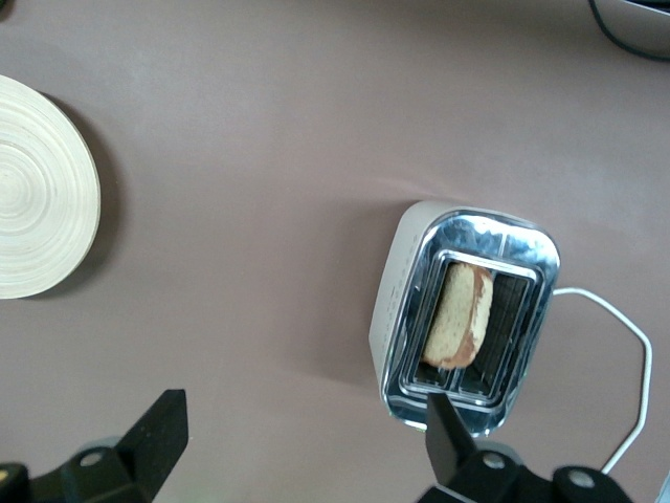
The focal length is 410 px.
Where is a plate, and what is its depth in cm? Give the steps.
Position in the image: (49, 186)
Edge pixels: (50, 102), (50, 287)
Size in the image = 287 - 102 = 185 px
Real size ≈ 25.1 cm
Depth = focal length · real size / size in the image = 410 · 25.1 / 185 = 55.6 cm
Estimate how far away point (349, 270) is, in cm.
60.1
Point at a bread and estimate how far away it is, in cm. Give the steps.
Position in the image: (456, 330)
Edge pixels: (447, 369), (475, 266)
Size in the image = √((475 - 447)² + (369 - 266)²) = 107 px
Real size ≈ 10.3 cm
Depth = focal length · real size / size in the image = 410 · 10.3 / 107 = 39.5 cm
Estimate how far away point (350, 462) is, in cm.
65.8
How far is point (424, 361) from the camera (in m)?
0.447
